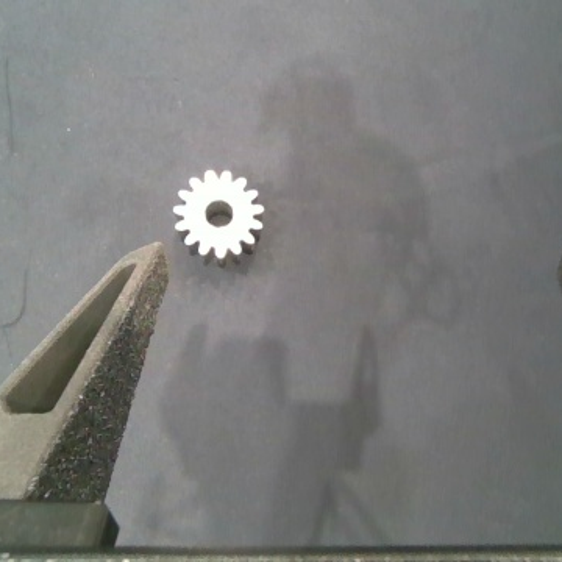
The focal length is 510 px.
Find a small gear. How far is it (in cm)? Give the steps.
Location: (220, 225)
Opposite edges: (180, 197), (258, 233)
Size in pixels = sqrt((258 - 180)**2 + (233 - 197)**2) = 86 px
True size ~ 4.9 cm
Depth = focal length * true size / size in pixels = 510 * 4.9 / 86 = 29.1 cm
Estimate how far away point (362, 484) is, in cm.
31.8
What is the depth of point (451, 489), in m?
0.327
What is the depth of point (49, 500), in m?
0.069
